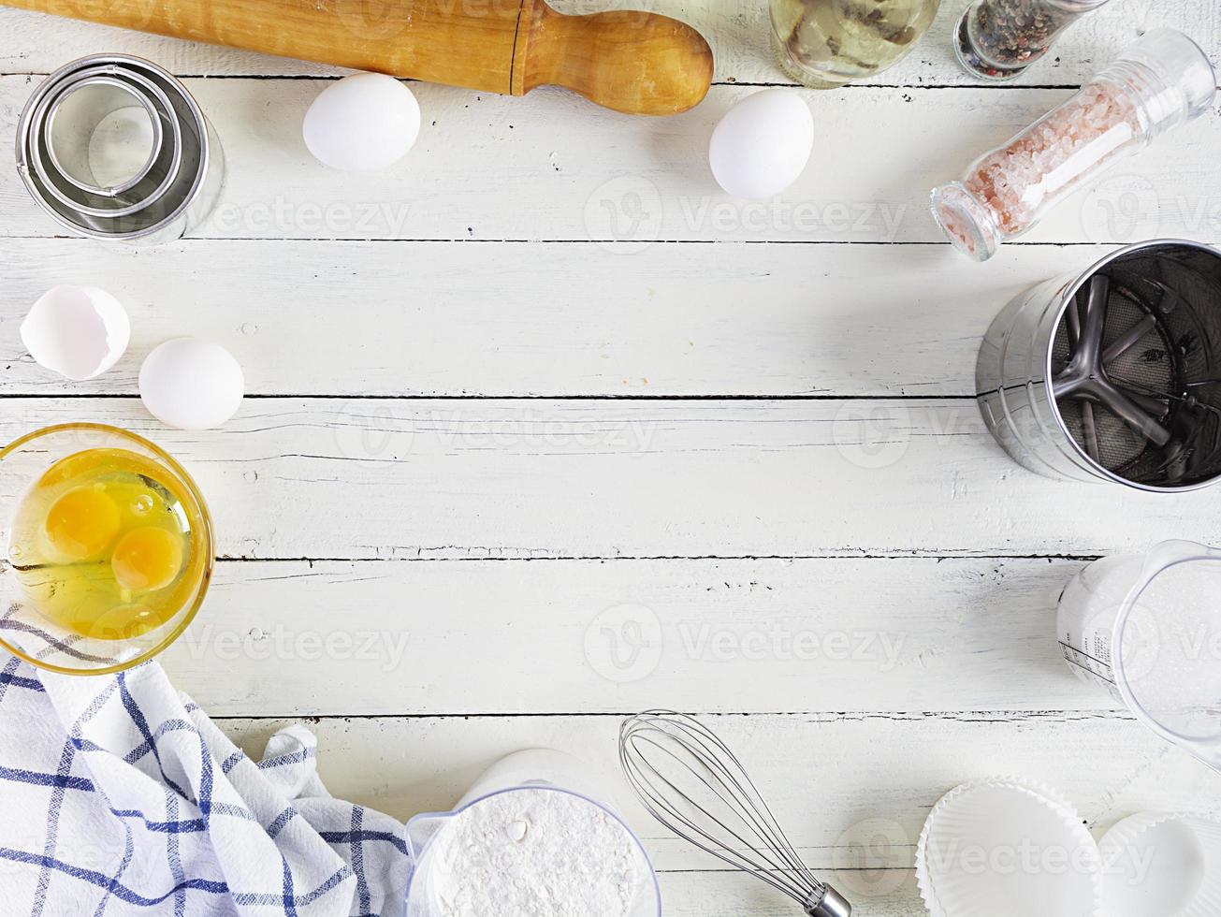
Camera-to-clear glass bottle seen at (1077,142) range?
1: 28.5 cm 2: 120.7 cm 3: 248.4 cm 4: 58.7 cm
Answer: 4
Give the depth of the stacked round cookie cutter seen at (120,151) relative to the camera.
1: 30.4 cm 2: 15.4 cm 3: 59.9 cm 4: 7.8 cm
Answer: 3
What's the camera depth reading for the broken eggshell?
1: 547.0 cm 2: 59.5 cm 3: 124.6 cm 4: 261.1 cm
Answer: 2
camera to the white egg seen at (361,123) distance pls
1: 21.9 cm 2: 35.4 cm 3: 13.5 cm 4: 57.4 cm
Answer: 4
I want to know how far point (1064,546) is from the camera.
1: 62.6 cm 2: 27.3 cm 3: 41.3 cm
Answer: 1
